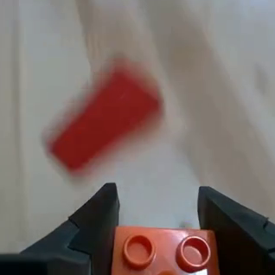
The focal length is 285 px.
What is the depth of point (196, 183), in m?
0.135
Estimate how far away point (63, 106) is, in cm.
16.1
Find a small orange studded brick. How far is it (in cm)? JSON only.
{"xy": [164, 262], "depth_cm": 8.1}
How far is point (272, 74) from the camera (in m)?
0.175
